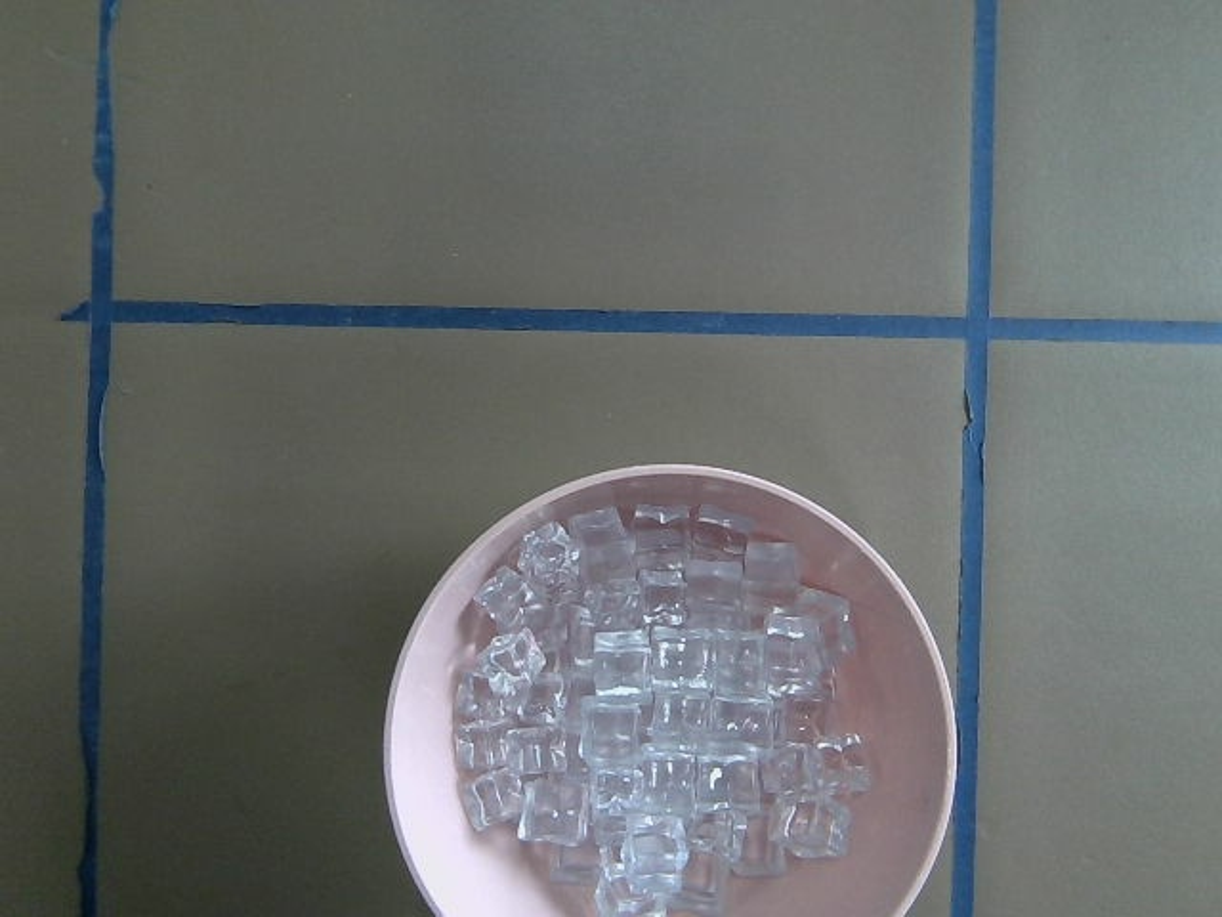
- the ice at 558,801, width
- ~26 mm.
